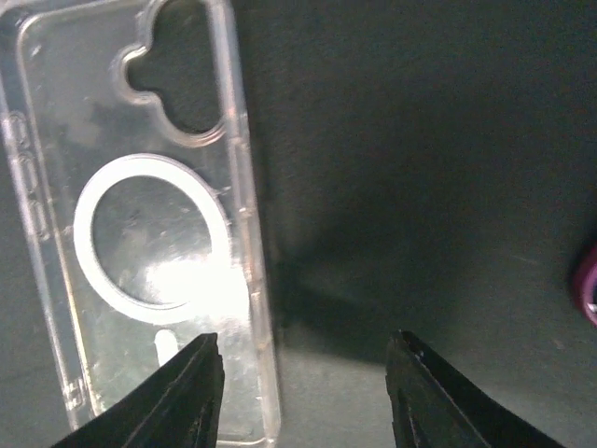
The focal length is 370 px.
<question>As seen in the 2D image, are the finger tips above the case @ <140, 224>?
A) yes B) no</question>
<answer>B</answer>
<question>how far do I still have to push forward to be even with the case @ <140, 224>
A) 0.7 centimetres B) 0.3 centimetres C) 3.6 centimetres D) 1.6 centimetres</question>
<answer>C</answer>
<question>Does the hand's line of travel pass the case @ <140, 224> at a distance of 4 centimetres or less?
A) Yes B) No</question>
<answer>B</answer>
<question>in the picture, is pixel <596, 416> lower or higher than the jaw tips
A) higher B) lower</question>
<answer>B</answer>
